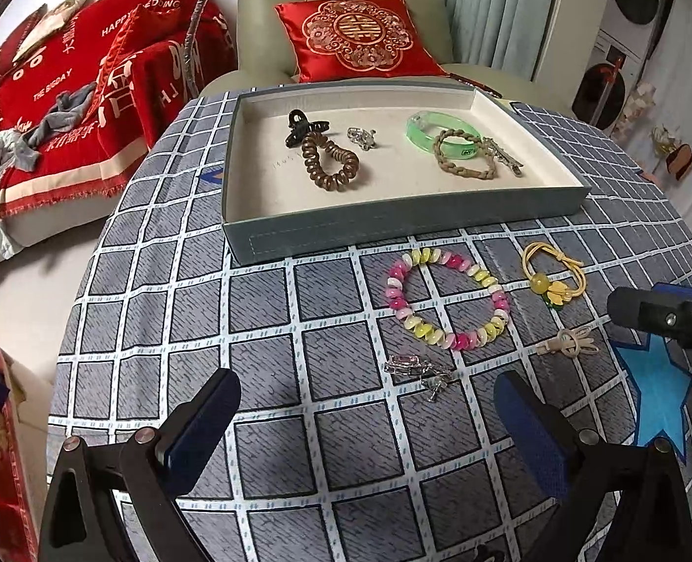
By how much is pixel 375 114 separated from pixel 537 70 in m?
0.97

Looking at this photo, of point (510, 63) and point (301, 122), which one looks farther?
point (510, 63)

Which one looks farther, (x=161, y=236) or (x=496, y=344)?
(x=161, y=236)

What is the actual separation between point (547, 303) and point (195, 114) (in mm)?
426

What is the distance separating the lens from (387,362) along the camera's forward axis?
13.9 centimetres

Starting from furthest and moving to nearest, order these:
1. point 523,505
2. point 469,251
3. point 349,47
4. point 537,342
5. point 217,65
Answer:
point 217,65, point 349,47, point 469,251, point 537,342, point 523,505

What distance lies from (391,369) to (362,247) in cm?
8.0

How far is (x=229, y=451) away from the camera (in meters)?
0.12

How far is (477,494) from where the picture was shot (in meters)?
0.10

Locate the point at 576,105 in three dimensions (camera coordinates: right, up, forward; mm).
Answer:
(1198, 944, 1050)

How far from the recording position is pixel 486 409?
0.422 feet

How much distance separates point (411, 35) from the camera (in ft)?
2.19

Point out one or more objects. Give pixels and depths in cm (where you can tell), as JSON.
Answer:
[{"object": "yellow cord hair tie", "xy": [554, 275]}, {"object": "braided brown bracelet", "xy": [466, 159]}, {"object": "red cushion", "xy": [358, 39], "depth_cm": 62.4}, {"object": "green bangle", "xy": [439, 132]}, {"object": "grey checked cloth", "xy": [313, 322], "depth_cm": 15.7}, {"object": "grey-blue tray", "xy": [402, 223], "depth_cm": 18.0}]

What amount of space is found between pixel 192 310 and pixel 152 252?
0.221ft

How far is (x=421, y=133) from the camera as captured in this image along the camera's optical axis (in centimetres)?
24.5

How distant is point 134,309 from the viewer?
15.8 centimetres

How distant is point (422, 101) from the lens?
12.41 inches

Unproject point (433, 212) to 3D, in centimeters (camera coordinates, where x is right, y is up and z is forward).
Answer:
(5.3, 4.2, 17.7)
